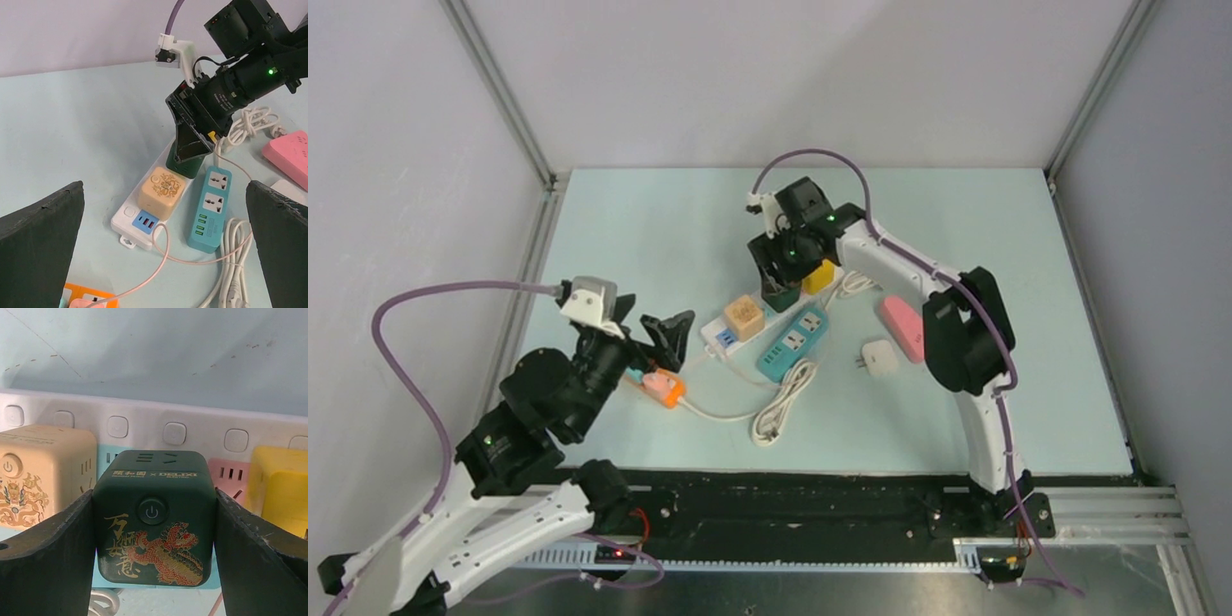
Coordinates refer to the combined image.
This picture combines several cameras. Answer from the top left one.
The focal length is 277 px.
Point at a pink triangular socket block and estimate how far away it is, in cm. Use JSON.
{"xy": [294, 157], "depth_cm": 56.4}
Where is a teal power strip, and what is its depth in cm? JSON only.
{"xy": [209, 205], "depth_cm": 47.9}
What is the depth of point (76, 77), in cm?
68.6
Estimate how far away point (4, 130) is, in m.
0.555
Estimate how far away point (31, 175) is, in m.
0.500
